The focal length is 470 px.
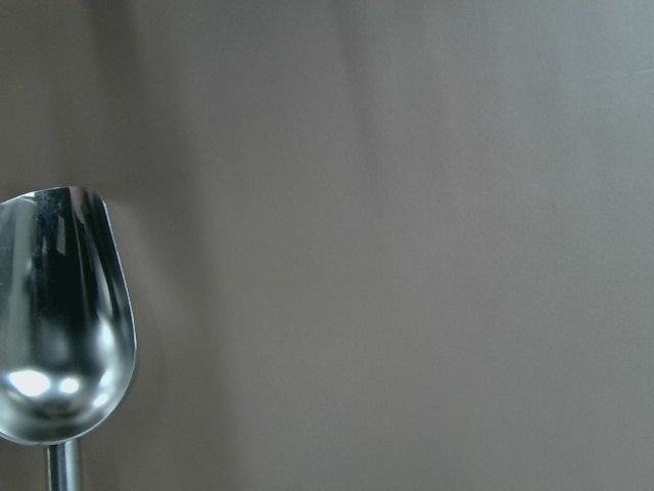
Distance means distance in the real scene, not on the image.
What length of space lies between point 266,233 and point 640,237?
253 millimetres

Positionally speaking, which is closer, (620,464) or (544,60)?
(544,60)

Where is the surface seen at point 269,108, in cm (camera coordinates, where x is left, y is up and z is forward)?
(3.8, 8.6, 30.1)

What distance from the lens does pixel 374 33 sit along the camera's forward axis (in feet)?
0.99

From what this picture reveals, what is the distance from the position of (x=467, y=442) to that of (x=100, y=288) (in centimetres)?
26.0

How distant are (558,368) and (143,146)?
0.31 meters

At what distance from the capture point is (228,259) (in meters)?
0.31

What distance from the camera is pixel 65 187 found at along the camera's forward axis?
0.29 meters

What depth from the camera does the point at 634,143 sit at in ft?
1.03

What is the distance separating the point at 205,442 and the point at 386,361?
0.13 m

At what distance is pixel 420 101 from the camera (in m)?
0.31

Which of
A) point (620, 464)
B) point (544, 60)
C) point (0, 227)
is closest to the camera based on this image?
point (0, 227)

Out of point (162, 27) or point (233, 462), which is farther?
point (233, 462)

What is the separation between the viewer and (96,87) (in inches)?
11.60

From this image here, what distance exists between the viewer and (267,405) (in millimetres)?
315

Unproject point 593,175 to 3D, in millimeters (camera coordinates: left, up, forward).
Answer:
(-177, 46, 315)

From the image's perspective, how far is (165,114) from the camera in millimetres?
298

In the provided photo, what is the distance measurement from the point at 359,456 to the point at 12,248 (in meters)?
0.26

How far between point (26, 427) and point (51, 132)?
175mm

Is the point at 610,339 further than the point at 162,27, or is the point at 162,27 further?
the point at 610,339

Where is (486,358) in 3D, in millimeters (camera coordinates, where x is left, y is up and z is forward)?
(-108, -78, 321)

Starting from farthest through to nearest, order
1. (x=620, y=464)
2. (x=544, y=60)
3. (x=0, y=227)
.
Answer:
(x=620, y=464)
(x=544, y=60)
(x=0, y=227)

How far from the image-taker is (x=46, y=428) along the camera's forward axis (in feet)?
0.86
